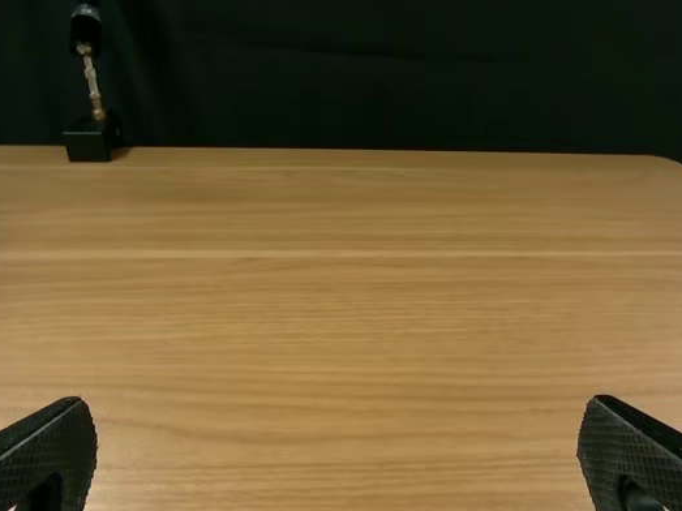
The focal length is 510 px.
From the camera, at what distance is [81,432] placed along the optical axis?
92 mm

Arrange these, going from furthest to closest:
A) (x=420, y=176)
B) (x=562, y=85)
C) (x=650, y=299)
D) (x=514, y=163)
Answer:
(x=562, y=85), (x=514, y=163), (x=420, y=176), (x=650, y=299)

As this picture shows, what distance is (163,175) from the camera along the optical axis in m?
0.535

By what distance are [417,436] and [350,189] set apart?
30.2 centimetres

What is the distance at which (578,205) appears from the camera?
517mm

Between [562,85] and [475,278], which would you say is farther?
[562,85]

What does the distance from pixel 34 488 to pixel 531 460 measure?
0.810 ft

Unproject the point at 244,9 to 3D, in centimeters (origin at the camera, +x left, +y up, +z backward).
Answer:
(12.3, 31.3, -63.1)

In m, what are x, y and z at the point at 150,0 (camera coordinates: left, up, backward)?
(0.240, 0.322, -0.623)

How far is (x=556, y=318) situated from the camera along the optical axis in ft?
1.188

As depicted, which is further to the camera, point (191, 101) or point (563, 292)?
point (191, 101)

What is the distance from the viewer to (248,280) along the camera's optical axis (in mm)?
385

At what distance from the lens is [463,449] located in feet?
0.883

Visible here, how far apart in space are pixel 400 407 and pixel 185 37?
567 mm

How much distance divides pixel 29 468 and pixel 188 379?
0.232 metres

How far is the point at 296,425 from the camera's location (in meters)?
0.277

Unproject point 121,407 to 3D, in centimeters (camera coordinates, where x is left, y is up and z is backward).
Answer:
(12.2, -8.5, -28.1)

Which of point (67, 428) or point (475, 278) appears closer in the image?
point (67, 428)

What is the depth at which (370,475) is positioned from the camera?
25.4 cm

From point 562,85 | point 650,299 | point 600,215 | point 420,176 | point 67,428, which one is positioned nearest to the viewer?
point 67,428

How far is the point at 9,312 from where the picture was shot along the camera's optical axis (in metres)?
0.343

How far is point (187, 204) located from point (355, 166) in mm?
195

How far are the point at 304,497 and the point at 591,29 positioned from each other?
0.673 metres
